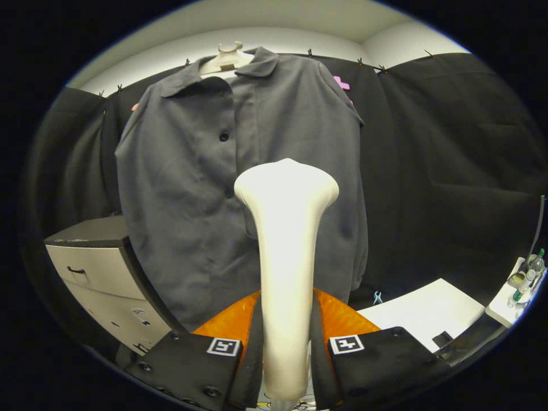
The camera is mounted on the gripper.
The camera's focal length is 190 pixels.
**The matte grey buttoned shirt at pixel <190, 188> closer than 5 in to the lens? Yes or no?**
No

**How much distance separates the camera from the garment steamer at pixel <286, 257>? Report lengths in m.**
Its depth is about 0.117 m.

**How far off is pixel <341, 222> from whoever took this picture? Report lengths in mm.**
About 299 mm from the camera.

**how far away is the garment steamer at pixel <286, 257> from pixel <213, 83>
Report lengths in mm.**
Close to 347 mm.

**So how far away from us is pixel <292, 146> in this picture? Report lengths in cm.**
Pixel <292, 146> sits about 30.6 cm away.

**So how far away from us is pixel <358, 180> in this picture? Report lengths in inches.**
Somewhere near 11.1 in.

